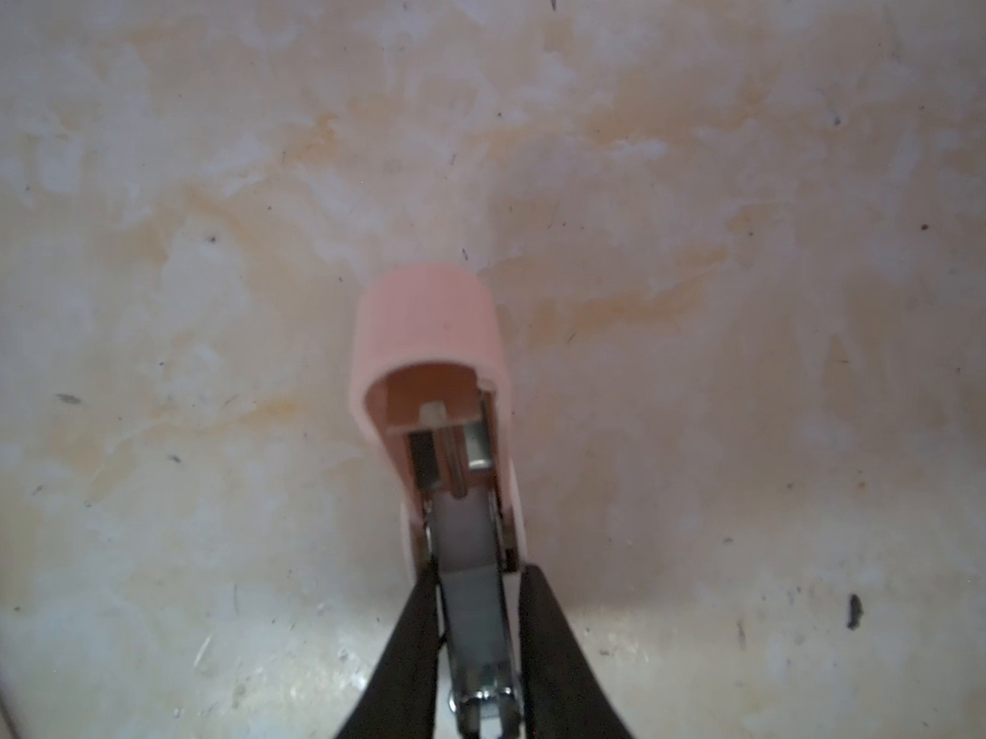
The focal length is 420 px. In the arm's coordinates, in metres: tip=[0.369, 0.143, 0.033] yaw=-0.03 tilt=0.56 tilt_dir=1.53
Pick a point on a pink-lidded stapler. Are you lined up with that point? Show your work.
Pink-lidded stapler: at (522, 694)
Where the gripper would land: (469, 597)
Gap right in the picture ≈ 0.007 m
Gap up in the picture ≈ 0.001 m
Picture right, in the arm's axes = (cos(yaw), sin(yaw)) = (cos(-0.03), sin(-0.03)) = (1.000, -0.030)
Picture up, in the arm's axes = (-sin(yaw), cos(yaw)) = (0.030, 1.000)
Move = gap right × picture right + gap up × picture up = 0.007 × (1.000, -0.030) + 0.001 × (0.030, 1.000) = (0.007, 0.001) m
New position = tip + move = (0.369, 0.143) + (0.007, 0.001) = (0.376, 0.144) m
Distance to move = √(0.007² + 0.001²) = 0.007 m
Lined up (within 0.02 m)? 0.007 < 0.02, so yes
